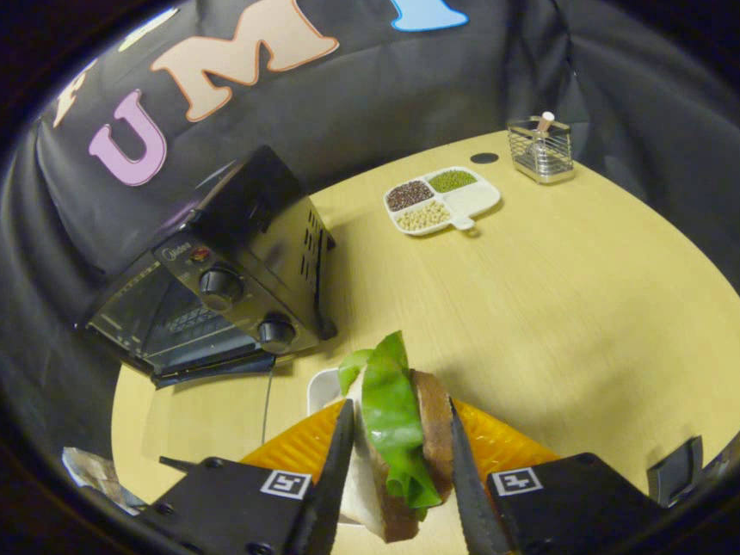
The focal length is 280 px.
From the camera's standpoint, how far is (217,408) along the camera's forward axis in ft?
0.93

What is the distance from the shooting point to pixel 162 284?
406mm

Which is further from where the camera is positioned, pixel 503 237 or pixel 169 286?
pixel 169 286

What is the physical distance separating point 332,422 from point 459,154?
0.56 meters

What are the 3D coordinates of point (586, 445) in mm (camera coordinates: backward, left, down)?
(-132, -166, 151)

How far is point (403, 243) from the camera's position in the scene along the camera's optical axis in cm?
35.9

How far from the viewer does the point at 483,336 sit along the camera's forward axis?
0.772 feet

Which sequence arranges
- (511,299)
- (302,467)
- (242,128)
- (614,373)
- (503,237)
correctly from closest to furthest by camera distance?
1. (302,467)
2. (614,373)
3. (511,299)
4. (503,237)
5. (242,128)

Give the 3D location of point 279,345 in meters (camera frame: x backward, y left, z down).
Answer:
(-0.236, 0.082, 0.068)

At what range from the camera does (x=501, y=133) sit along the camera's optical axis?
0.52 m

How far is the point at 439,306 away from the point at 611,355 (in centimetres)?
18.0

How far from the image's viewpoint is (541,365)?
19.6 cm

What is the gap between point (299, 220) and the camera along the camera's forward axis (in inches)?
12.82

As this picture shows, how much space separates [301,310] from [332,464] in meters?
0.18

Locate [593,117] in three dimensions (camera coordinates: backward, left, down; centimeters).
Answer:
(-43.5, -55.5, -50.2)

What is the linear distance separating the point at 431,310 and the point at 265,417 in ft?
0.74

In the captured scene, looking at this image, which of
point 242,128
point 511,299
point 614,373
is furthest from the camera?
point 242,128

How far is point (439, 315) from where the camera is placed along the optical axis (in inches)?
10.56

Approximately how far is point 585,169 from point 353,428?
515 millimetres

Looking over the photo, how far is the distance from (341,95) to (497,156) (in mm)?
347

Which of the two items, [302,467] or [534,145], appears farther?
[534,145]

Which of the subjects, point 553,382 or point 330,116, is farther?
point 330,116

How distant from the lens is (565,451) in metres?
0.14
